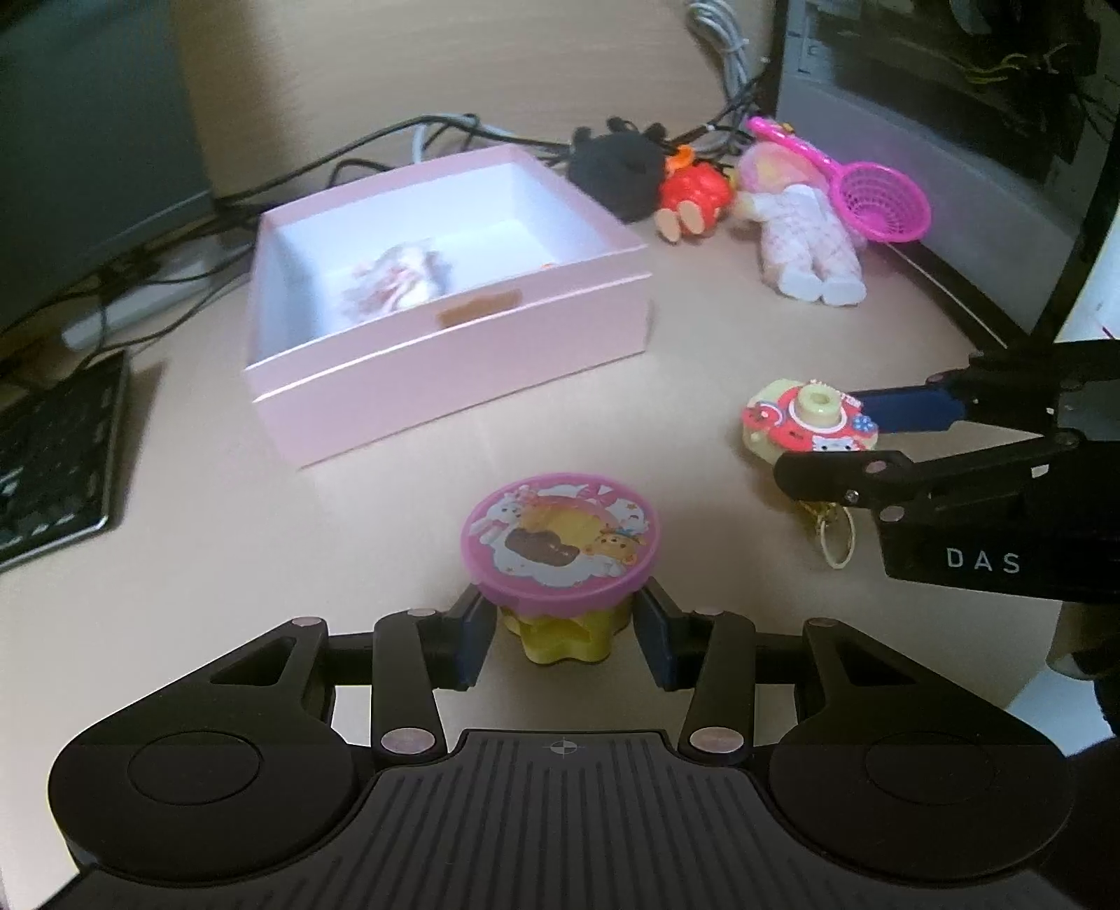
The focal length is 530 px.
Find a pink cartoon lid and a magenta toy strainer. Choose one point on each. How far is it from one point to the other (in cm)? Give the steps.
Pink cartoon lid: pixel (561, 543), depth ≈ 12.9 cm
Magenta toy strainer: pixel (883, 200), depth ≈ 31.8 cm
Difference in the image plane ≈ 33.9 cm
Depth difference = 31.8 - 12.9 = 18.9 cm
Straight-line distance = √(difference in the image plane² + depth difference²) = √(33.9² + 18.9²) = 38.8 cm
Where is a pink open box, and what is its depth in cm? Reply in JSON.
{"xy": [449, 365], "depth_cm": 23.1}
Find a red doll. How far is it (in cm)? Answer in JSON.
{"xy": [694, 197], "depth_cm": 33.4}
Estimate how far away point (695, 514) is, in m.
0.220
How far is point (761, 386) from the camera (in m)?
0.268
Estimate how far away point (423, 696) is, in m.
0.073
